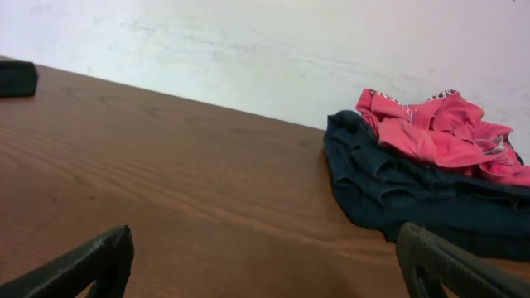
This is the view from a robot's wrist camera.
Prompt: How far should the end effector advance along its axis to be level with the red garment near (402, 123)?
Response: 11.1 in.

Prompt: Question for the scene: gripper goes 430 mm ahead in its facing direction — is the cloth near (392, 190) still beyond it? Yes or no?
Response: No.

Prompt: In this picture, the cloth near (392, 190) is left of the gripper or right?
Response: Right.

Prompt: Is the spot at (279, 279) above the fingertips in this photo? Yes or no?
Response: No.

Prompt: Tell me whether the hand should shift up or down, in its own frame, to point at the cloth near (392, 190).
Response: Down.

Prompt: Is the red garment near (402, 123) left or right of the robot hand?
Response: Right.

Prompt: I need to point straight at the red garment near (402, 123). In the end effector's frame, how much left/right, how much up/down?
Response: 7.6 in to the right and 2.1 in down.

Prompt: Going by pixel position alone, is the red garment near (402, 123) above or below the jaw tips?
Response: Above.

